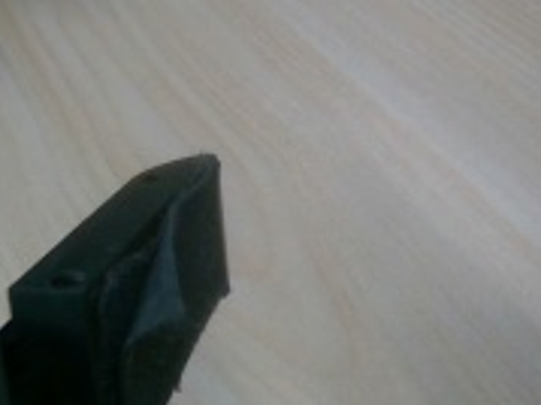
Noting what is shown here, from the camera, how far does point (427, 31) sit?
6.72 inches

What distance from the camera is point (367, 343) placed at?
13.8cm

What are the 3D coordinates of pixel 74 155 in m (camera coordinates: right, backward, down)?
(-0.051, -0.188, -0.013)

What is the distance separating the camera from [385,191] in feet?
0.50

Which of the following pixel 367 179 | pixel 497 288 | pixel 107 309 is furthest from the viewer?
pixel 367 179

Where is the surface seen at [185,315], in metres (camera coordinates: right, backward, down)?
(-0.010, -0.087, 0.014)

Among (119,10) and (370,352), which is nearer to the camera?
(370,352)

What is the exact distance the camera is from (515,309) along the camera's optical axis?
0.428 feet

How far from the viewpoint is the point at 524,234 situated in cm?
13.7

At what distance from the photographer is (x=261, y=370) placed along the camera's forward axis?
14.3cm

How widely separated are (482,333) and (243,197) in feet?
0.22

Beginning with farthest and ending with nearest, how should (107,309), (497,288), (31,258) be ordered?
(31,258)
(497,288)
(107,309)

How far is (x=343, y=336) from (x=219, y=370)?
2.7cm

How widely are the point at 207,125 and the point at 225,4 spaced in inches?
1.72

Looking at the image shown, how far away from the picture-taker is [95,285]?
0.228 feet

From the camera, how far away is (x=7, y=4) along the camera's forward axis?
0.750 ft

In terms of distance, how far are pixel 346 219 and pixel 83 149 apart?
0.08 meters

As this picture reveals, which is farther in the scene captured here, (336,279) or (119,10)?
(119,10)

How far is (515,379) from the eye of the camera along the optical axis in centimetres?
12.4

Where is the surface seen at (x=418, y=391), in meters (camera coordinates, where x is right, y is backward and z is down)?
(0.029, -0.130, 0.037)

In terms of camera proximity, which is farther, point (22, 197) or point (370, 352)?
point (22, 197)

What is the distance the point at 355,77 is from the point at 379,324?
2.64 inches

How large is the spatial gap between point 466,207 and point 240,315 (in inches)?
2.18
